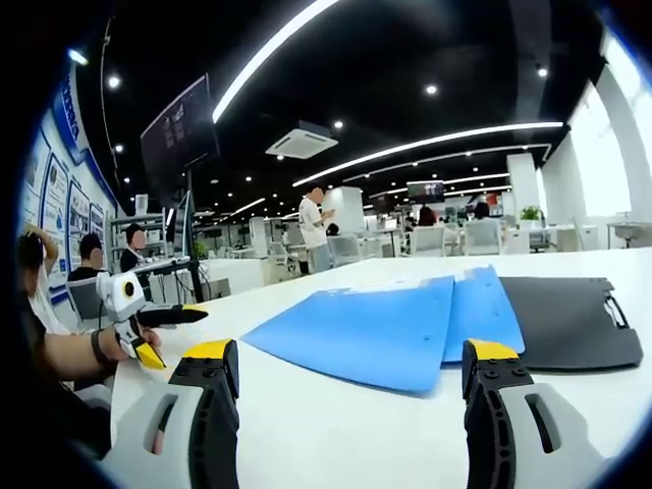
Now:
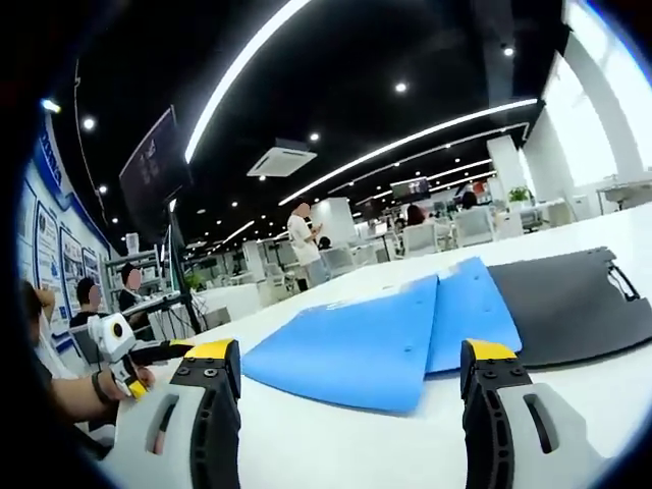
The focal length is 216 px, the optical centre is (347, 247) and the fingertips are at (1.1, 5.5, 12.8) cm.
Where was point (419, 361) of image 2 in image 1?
[436, 351]
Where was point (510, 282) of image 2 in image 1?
[519, 294]
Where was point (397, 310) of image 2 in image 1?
[414, 303]
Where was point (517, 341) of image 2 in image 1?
[520, 344]
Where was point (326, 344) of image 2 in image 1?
[343, 327]
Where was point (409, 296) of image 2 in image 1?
[426, 292]
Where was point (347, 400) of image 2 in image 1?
[361, 378]
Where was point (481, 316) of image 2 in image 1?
[491, 319]
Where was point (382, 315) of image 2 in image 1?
[399, 306]
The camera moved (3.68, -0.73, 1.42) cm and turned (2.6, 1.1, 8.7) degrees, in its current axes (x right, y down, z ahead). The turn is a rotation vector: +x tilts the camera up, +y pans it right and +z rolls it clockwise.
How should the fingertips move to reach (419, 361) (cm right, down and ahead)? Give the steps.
Same point in image 1: (436, 351)
Lens distortion: too large to triangulate
Estimated depth ≈ 18.1 cm
Right of the camera ≈ 7.1 cm
Down from the camera ≈ 11.2 cm
Offset = (right, down, depth) - fingertips = (7.1, 11.2, 18.1) - (1.1, 5.5, 12.8) = (6.0, 5.7, 5.3) cm
Between the fingers? no
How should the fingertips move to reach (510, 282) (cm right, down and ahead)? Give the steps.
Same point in image 1: (519, 294)
Lens distortion: too large to triangulate
Estimated depth ≈ 25.2 cm
Right of the camera ≈ 24.4 cm
Down from the camera ≈ 5.3 cm
Offset = (right, down, depth) - fingertips = (24.4, 5.3, 25.2) - (1.1, 5.5, 12.8) = (23.3, -0.2, 12.4) cm
Between the fingers? no
